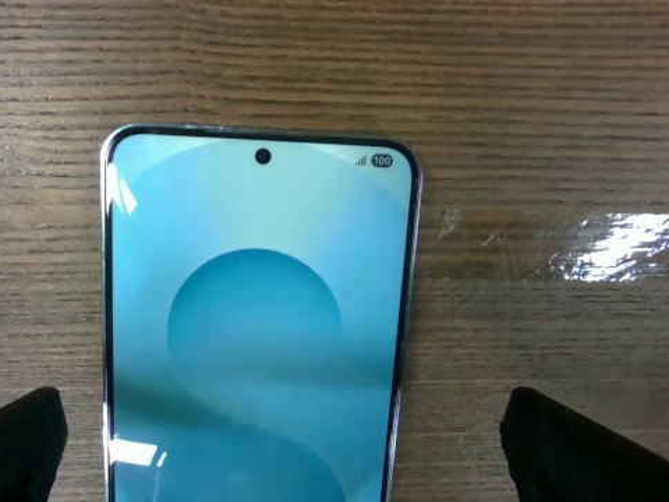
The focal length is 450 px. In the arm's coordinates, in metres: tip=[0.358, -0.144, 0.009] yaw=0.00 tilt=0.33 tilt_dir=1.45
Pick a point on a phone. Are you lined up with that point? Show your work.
Phone: pixel (258, 321)
Spot straight below the gripper: (282, 379)
Error right in the picture ~ -0.006 m
Error up in the picture ~ 0.015 m
Picture right, in the arm's axes = (cos(yaw), sin(yaw)) = (cos(0.00), sin(0.00)) = (1.000, 0.000)
Picture up, in the arm's axes = (-sin(yaw), cos(yaw)) = (0.000, 1.000)
Move = error right * picture right + error up * picture up = -0.006 * (1.000, 0.000) + 0.015 * (0.000, 1.000) = (-0.006, 0.015) m
Target = tip + move = (0.358, -0.144) + (-0.006, 0.015) = (0.352, -0.129) m
Distance to move = sqrt((-0.006)**2 + 0.015**2) = 0.016 m
Lined up (within 0.02 m)? 0.016 < 0.02, so yes
